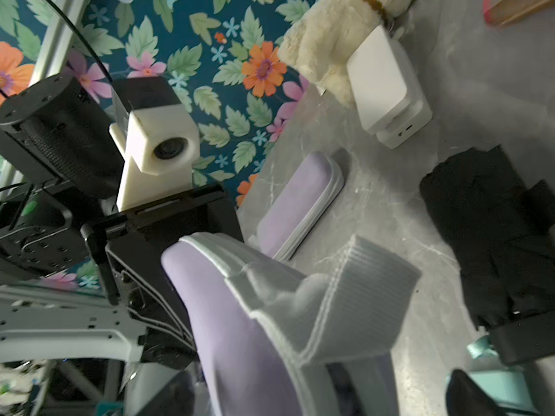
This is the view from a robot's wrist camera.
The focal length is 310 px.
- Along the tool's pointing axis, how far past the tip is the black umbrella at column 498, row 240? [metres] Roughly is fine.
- About 0.13 m.
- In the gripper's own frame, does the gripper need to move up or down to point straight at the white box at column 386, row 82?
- Up.
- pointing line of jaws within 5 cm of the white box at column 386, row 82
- No.
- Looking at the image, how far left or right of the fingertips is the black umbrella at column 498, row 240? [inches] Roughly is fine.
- Right 5 in.
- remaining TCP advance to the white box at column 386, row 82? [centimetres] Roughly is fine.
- About 33 cm.
